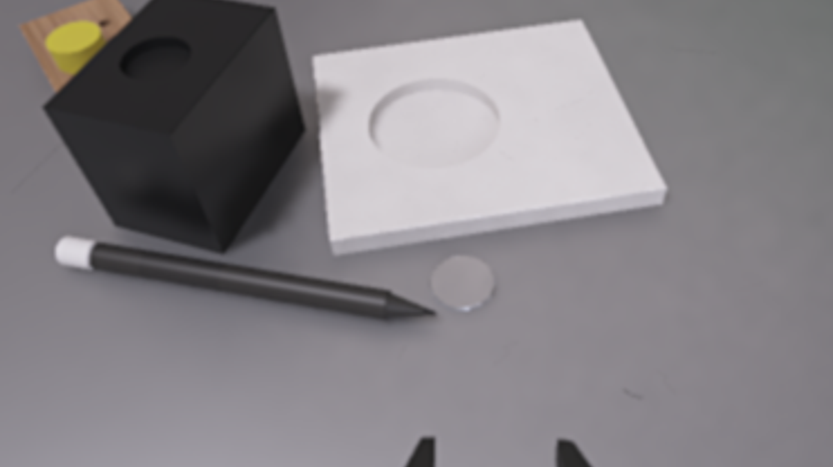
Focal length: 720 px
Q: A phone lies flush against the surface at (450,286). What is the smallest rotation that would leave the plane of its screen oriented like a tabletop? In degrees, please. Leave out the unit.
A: 0
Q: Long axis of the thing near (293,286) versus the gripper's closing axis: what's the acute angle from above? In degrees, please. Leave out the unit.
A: 12
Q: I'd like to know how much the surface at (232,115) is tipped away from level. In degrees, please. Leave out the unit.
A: 90
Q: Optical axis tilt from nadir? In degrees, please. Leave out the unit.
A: 40
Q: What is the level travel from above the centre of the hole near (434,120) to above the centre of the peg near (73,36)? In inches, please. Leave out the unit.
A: 6
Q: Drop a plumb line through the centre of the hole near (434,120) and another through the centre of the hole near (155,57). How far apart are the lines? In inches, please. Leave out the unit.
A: 3
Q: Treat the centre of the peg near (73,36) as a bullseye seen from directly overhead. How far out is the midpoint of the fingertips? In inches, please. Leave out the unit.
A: 9
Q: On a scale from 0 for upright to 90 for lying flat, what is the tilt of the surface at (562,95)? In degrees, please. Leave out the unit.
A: 90
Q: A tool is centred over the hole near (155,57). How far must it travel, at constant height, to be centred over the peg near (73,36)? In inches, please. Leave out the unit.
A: 3
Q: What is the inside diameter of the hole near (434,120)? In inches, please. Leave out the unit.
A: 2
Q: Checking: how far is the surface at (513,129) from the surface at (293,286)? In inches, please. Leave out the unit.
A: 4
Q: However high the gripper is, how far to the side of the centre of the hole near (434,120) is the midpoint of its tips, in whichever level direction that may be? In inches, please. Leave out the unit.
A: 6
